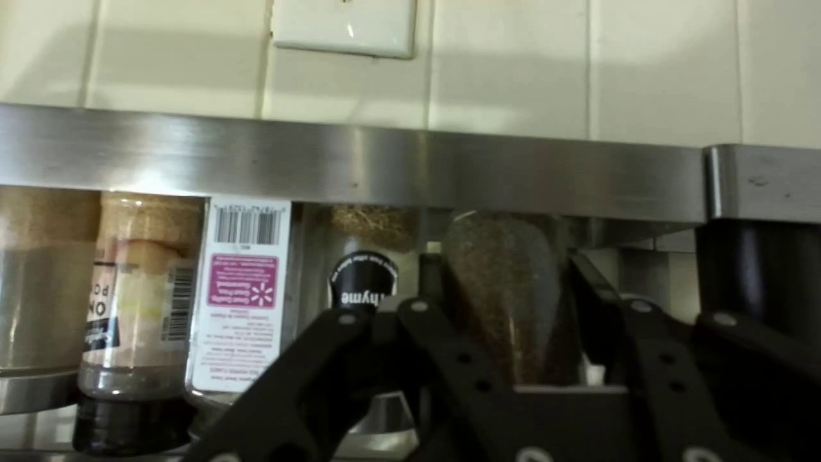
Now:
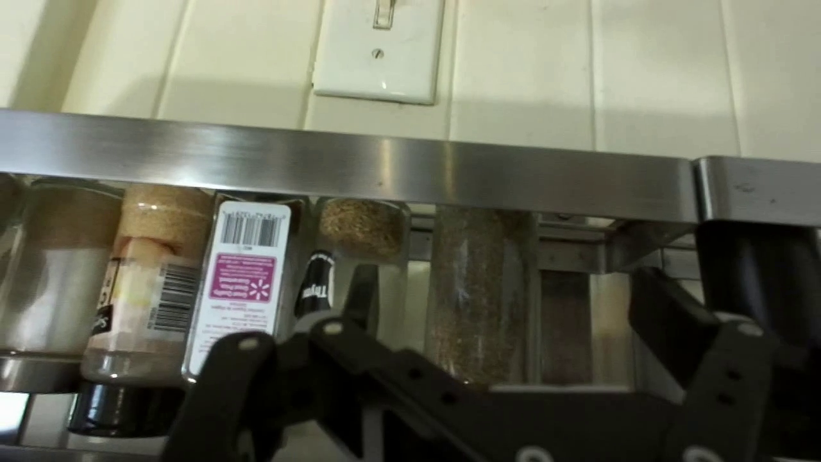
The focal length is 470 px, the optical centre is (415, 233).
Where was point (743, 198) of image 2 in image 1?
[755, 193]
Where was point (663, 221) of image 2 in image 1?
[667, 220]
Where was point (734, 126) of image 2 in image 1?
[737, 84]
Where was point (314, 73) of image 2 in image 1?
[273, 19]
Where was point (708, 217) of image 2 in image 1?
[716, 215]
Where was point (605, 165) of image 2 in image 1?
[607, 157]
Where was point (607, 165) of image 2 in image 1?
[609, 158]
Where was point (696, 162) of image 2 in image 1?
[707, 150]
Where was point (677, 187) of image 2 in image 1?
[684, 182]
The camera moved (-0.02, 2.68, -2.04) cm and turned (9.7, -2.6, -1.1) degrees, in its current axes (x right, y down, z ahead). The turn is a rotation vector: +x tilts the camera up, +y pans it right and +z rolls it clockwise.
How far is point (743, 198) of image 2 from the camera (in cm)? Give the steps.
Same point in image 1: (755, 193)
Lens distortion: small
With the camera's turn undone = (755, 193) rotated by (-9.7, 2.6, 1.1) degrees = (789, 280)
Disparity in y = 280 - 198 = 82 px
Pixels from centre = 280 - 233 = 47 px
Depth = (focal length * move down - pixels from centre * move ahead) / disparity = (470 * 2.68 - 47 * (-2.04)) / 82 = (1259.6 - (-95.88)) / 82 = 1355.48 / 82 = 16.5 cm
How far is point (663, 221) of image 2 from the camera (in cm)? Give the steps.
Same point in image 1: (667, 220)
Lens distortion: small
With the camera's turn undone = (667, 220) rotated by (-9.7, 2.6, 1.1) degrees = (698, 306)
Disparity in y = 306 - 221 = 85 px
Pixels from centre = 306 - 233 = 73 px
Depth = (focal length * move down - pixels from centre * move ahead) / disparity = (470 * 2.68 - 73 * (-2.04)) / 85 = (1259.6 - (-148.92)) / 85 = 1408.52 / 85 = 16.6 cm
